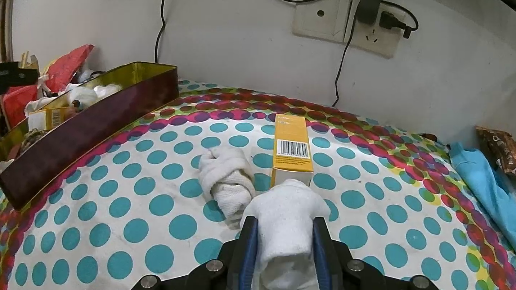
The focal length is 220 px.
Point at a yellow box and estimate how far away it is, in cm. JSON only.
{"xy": [292, 157], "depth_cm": 16.7}
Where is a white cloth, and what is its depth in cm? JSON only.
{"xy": [286, 211], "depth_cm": 11.6}
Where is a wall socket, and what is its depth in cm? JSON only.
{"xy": [374, 38], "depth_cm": 28.5}
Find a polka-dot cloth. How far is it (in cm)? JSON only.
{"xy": [128, 212], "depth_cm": 15.9}
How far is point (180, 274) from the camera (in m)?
0.13
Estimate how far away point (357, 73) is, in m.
0.33
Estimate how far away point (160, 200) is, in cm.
17.8
